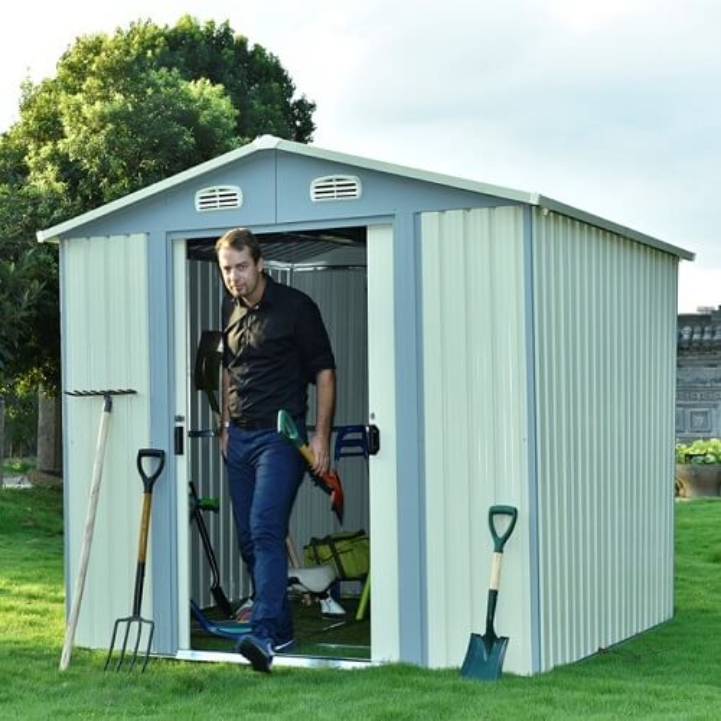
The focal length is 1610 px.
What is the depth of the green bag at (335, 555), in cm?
922.7
